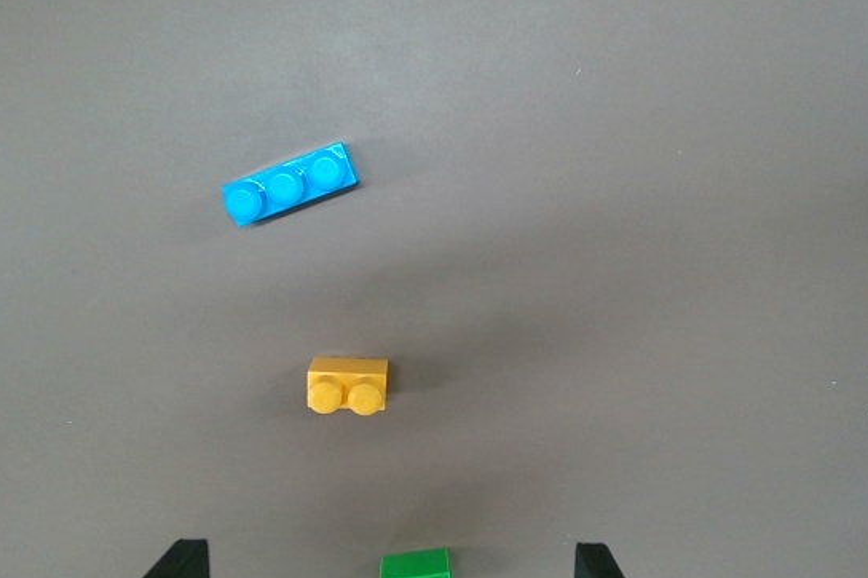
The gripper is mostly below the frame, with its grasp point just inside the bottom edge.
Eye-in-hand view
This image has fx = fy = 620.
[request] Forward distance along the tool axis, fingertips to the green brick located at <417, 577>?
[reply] 36.2 cm.
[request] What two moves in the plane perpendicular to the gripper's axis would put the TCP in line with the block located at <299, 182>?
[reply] Left: 8.6 cm, then up: 13.6 cm.
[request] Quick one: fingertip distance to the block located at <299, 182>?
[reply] 32.9 cm.
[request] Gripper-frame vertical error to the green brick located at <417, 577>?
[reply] Down: 19.5 cm.
